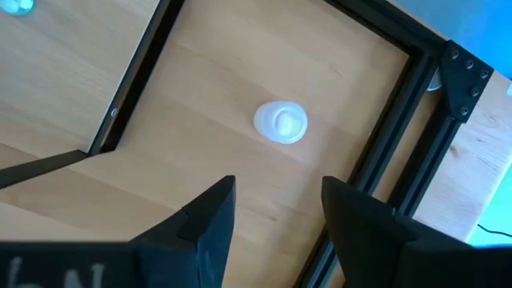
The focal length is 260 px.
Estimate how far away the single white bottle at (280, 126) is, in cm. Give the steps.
Real span ≈ 3.2 cm
Opposite edges: (280, 101), (280, 142)
Span in pixels = 142 - 101 = 41 px
Depth = focal length × real span / span in pixels = 260 × 3.2 / 41 = 20.3 cm
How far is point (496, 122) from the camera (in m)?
0.281
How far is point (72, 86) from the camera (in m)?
0.180
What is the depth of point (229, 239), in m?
0.090
